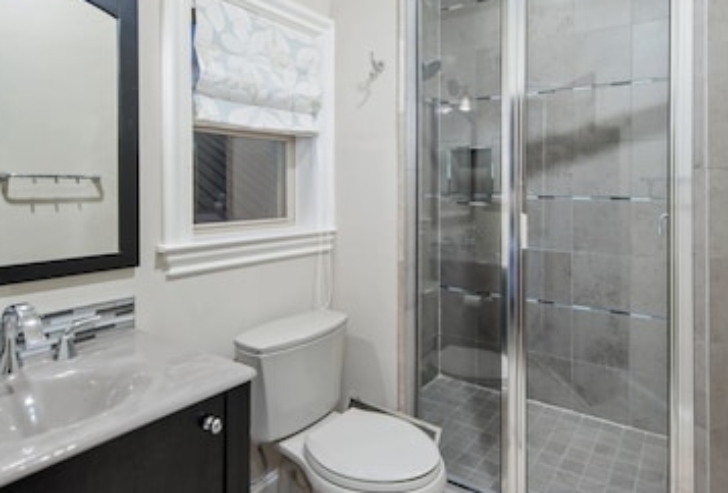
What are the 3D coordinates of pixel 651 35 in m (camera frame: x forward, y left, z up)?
(1.78, -1.09, 0.80)

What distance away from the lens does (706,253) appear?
1601mm

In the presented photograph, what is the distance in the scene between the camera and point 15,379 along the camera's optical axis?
3.80 feet

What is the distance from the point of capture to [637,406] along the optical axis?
2.11 m

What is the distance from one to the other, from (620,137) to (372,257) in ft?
3.76

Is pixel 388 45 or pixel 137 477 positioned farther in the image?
pixel 388 45

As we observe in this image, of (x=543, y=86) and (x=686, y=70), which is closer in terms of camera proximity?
(x=686, y=70)

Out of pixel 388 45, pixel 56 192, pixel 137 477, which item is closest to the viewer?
pixel 137 477

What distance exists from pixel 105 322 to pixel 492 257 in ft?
4.64

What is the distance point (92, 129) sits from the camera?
1379 mm

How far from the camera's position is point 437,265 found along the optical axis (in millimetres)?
2200

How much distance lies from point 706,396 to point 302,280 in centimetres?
151

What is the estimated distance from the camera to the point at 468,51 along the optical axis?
2.02 metres

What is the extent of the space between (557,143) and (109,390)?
186 centimetres

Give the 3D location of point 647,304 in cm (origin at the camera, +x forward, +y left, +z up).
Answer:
(194, -114, -22)

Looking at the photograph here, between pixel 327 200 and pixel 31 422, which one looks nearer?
pixel 31 422

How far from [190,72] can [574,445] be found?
216 centimetres

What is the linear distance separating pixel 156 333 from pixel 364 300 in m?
0.85

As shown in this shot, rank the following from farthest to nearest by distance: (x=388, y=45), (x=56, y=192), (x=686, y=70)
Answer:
(x=388, y=45) > (x=686, y=70) > (x=56, y=192)

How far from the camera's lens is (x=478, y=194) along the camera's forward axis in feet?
6.79

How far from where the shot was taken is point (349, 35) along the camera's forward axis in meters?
2.05

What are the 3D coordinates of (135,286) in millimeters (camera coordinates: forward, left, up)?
(1510, 688, -114)

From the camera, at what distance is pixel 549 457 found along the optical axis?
2.07m
